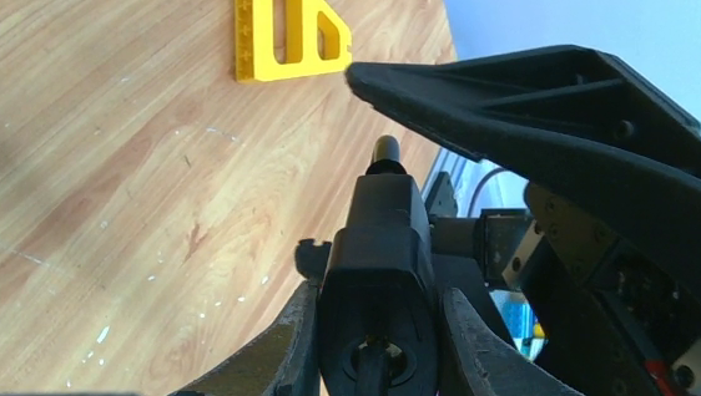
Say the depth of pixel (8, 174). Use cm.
23.6
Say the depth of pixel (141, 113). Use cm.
29.5
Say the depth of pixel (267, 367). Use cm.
8.7
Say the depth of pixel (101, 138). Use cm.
27.4
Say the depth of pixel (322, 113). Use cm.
44.8
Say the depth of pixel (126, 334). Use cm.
28.2
